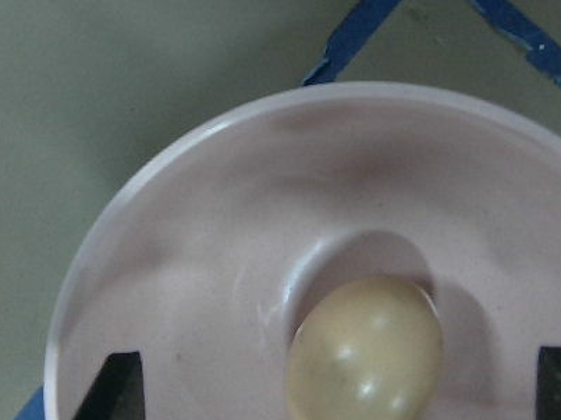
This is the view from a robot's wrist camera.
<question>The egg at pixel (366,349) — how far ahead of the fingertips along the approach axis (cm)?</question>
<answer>Roughly 1.8 cm.</answer>
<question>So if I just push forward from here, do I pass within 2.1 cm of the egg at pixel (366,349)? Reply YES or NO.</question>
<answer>YES.</answer>
